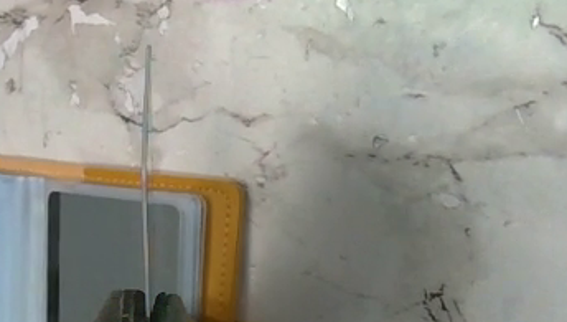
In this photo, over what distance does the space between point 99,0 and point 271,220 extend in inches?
3.66

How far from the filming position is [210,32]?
216mm

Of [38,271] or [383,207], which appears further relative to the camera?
[38,271]

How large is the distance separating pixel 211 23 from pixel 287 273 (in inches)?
3.02

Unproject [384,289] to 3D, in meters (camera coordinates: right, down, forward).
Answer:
(0.027, 0.035, 0.195)

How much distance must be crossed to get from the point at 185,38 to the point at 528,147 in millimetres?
102

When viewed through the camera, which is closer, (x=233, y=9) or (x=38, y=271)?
(x=233, y=9)

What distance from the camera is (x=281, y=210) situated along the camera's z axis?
20.7 centimetres

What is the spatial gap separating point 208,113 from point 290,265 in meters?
0.052

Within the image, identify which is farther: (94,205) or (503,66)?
(94,205)

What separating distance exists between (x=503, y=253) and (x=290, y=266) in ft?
0.186

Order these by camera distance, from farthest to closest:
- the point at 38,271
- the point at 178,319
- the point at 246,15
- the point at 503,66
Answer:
the point at 38,271, the point at 246,15, the point at 503,66, the point at 178,319

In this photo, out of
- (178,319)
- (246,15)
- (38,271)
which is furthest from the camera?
(38,271)

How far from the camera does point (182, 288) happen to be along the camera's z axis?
213mm

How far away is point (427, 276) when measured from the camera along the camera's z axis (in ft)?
0.624

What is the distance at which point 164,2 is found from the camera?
22.3cm

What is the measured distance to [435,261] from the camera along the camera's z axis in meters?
0.189

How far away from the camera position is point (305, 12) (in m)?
0.203

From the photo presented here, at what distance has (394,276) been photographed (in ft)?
0.636

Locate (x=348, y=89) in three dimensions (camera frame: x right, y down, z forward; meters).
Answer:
(0.017, -0.019, 0.199)

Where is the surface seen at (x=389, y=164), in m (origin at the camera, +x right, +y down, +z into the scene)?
(0.027, 0.001, 0.194)

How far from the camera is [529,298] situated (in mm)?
180

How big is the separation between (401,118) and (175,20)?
0.076 metres
